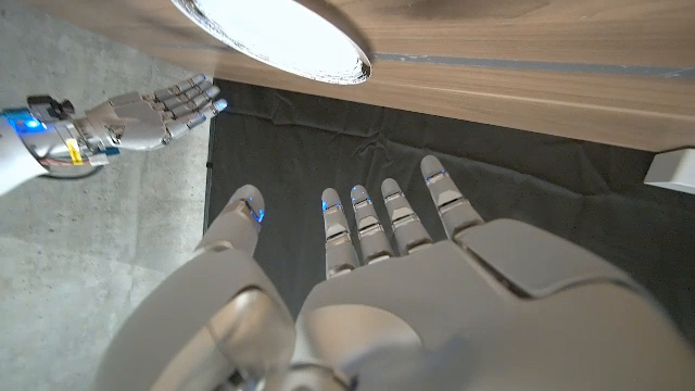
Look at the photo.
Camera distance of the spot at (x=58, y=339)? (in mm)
954
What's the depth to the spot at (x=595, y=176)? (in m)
0.396
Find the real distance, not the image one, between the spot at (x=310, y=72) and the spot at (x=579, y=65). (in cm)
35.9
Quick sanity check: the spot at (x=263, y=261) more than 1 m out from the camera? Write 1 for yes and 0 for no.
0
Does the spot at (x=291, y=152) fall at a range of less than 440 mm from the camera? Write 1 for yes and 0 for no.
0
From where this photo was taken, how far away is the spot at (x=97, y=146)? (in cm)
38.7
